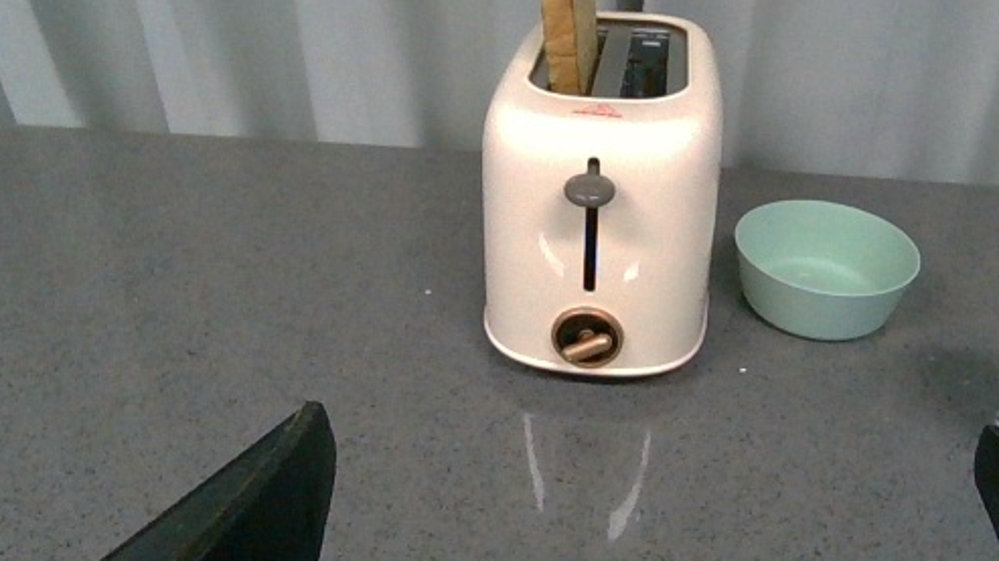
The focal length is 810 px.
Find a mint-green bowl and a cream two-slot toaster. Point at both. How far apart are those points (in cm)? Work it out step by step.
Mint-green bowl: at (827, 270), depth ≈ 58.4 cm
Cream two-slot toaster: at (602, 179), depth ≈ 38.7 cm
Difference across the image ≈ 17.5 cm
Depth difference = 58.4 - 38.7 = 19.7 cm
Distance = √(difference across the image² + depth difference²) = √(17.5² + 19.7²) = 26.4 cm
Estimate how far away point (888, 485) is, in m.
0.417
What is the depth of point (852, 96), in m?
0.694
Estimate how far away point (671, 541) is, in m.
0.383
